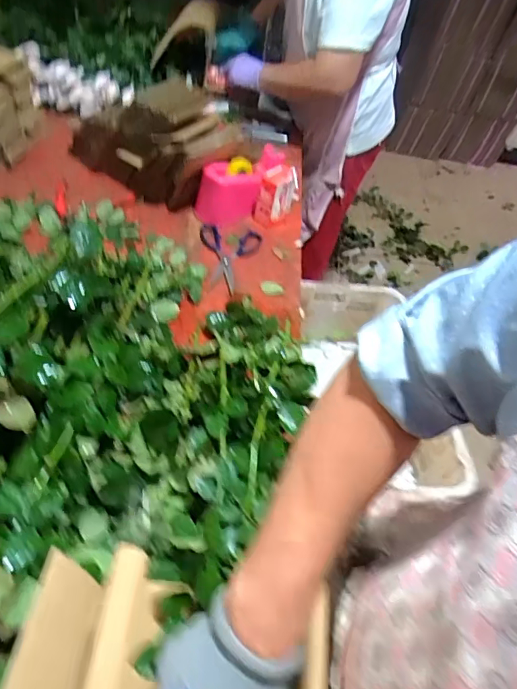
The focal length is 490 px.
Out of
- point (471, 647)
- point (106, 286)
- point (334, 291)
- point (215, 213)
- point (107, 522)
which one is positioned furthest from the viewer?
point (334, 291)

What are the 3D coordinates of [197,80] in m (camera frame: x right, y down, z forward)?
(-0.182, -0.789, 1.405)

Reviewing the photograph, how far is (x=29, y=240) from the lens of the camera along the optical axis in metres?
0.880

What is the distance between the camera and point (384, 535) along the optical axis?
52.3cm

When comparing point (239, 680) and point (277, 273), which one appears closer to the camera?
point (239, 680)

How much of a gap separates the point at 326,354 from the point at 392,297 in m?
0.292

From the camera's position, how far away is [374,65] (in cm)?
119.3

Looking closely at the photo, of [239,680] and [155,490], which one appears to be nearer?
[239,680]

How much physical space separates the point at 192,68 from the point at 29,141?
1.897 ft

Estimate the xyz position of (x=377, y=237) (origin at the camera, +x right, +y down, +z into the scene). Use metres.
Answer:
(0.590, -0.544, 2.487)

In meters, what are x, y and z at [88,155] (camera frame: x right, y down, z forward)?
(-0.374, -0.416, 1.031)

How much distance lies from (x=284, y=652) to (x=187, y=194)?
0.833 m

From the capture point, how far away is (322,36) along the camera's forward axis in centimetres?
111.5

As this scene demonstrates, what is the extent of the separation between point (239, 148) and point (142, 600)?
2.657ft

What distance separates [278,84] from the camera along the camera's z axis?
110.8 cm

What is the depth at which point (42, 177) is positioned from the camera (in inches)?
40.67

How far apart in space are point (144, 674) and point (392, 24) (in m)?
1.292

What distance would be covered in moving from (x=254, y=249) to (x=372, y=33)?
1.813 feet

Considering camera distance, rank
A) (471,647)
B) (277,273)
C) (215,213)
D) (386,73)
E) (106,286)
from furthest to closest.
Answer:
1. (386,73)
2. (215,213)
3. (277,273)
4. (106,286)
5. (471,647)

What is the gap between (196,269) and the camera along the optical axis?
876 mm

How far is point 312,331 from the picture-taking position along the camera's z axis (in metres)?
1.680

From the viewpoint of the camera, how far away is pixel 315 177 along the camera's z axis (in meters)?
1.360

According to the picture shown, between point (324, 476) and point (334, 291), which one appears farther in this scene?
point (334, 291)
